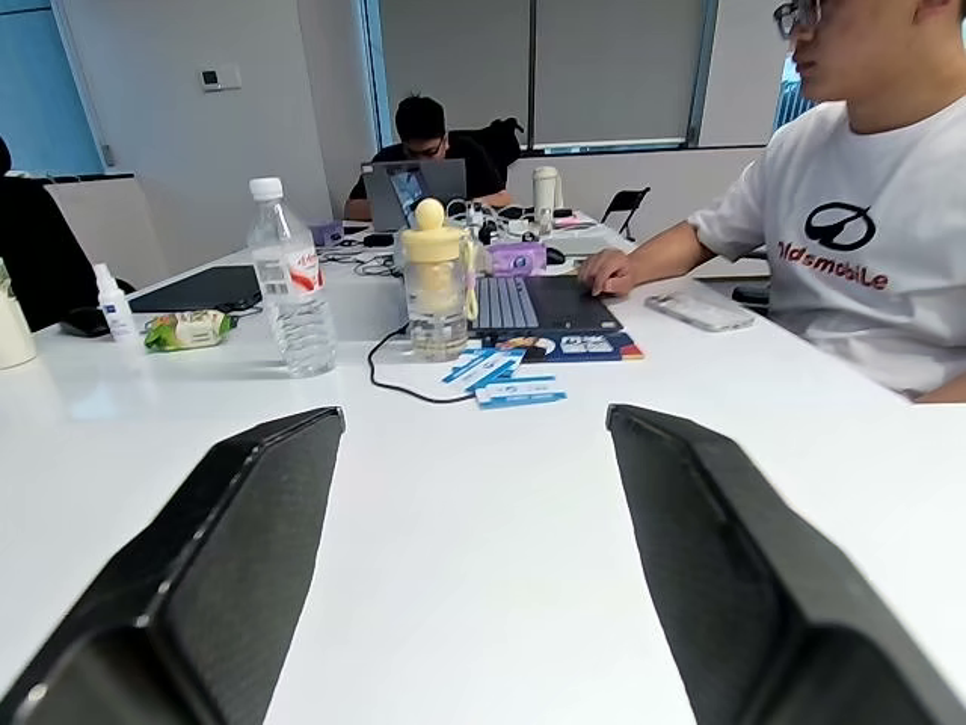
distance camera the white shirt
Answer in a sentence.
The camera sees the white shirt at a depth of 64.2cm.
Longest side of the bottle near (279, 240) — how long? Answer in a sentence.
Measured along its longest side, the bottle near (279, 240) is about 23.2cm.
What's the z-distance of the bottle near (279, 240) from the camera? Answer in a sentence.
The bottle near (279, 240) lies at roughly 52.4cm from the camera.
